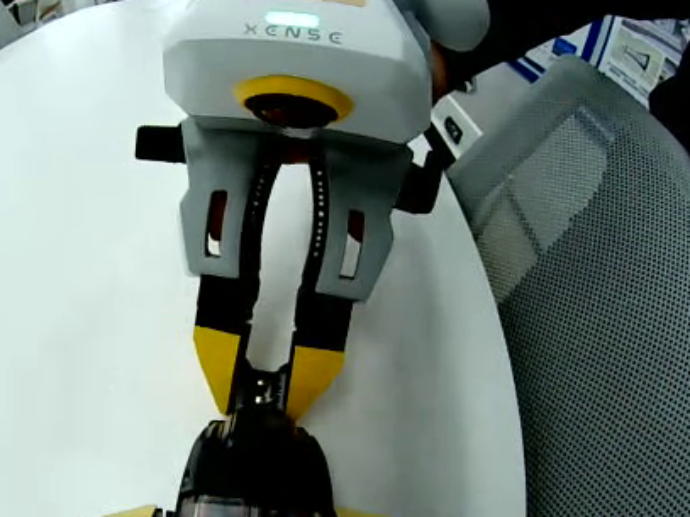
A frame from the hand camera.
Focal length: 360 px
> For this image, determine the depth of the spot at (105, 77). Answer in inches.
Around 16.4 in.
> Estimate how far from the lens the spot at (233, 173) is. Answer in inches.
Around 5.4 in.
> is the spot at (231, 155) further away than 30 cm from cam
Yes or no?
No.
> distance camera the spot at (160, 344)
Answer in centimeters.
Around 17.3 cm.
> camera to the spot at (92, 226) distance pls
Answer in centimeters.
Around 21.8 cm.
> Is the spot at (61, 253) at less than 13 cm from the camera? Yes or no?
No.
